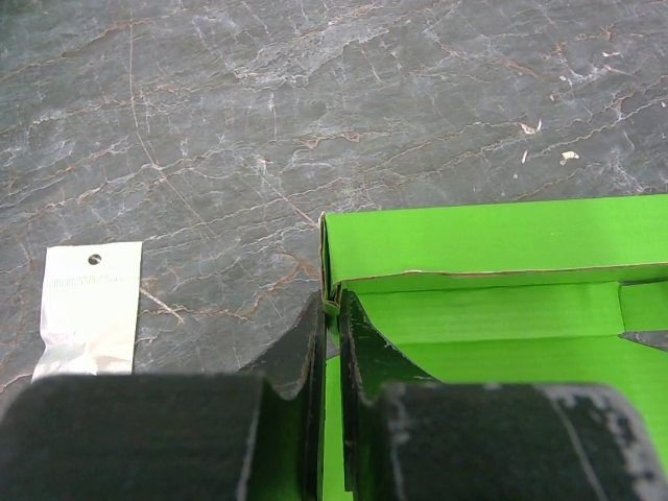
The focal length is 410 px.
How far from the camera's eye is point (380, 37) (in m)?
0.25

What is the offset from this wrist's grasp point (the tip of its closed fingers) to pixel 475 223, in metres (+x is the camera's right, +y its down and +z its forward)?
(0.039, -0.027, -0.038)

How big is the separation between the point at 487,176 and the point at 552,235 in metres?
0.11

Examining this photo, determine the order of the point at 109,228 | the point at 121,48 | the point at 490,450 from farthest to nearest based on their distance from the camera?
1. the point at 121,48
2. the point at 109,228
3. the point at 490,450

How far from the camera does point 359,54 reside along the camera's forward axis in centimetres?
24.2

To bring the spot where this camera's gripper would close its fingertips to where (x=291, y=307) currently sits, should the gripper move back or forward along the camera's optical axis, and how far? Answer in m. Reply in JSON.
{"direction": "forward", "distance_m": 0.041}

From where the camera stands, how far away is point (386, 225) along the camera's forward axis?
11.2 centimetres

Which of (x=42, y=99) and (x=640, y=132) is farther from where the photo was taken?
(x=42, y=99)

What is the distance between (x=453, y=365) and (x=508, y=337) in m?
0.03

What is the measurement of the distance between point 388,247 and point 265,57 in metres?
0.19

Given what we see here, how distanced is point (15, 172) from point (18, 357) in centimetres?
10.5

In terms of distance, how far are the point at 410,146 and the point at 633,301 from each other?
126 mm

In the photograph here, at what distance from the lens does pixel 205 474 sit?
38 mm

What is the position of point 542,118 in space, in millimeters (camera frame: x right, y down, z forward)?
(109, -72, 219)

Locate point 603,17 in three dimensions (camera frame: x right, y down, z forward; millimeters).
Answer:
(157, -140, 242)

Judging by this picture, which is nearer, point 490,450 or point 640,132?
point 490,450

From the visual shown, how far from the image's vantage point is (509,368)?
0.567ft

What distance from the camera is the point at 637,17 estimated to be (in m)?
0.24

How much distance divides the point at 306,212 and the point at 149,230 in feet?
0.27

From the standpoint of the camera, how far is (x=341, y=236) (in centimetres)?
11.2

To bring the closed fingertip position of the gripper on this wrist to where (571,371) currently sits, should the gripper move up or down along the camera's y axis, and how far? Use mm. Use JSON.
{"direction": "down", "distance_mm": 31}

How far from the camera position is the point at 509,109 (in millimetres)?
222

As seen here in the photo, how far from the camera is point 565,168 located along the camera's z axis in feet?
0.68

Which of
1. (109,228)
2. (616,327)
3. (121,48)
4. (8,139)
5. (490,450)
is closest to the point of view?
(490,450)

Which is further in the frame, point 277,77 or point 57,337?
point 277,77

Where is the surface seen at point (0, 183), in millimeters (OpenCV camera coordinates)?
(-188, -38, 224)

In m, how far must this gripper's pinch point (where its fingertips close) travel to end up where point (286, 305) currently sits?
0.05
